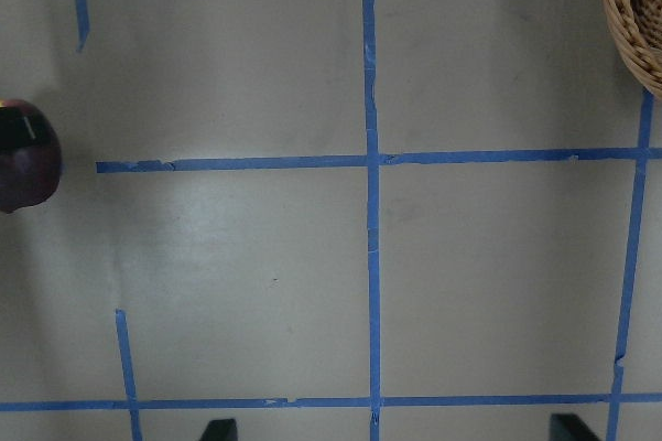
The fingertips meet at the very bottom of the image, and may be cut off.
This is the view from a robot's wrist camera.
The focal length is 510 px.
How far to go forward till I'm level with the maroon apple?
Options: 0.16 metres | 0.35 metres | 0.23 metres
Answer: 0.23 metres
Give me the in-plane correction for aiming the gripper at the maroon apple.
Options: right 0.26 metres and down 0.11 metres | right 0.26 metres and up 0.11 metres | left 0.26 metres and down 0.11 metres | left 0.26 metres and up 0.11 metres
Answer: left 0.26 metres and up 0.11 metres
